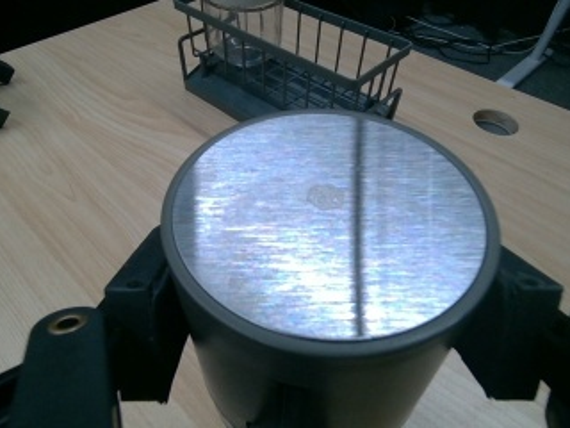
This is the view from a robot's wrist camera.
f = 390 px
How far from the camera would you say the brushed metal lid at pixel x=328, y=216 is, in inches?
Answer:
Approximately 2.8 in.
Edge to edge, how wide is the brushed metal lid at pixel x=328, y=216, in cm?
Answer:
That'd be about 6.0 cm.
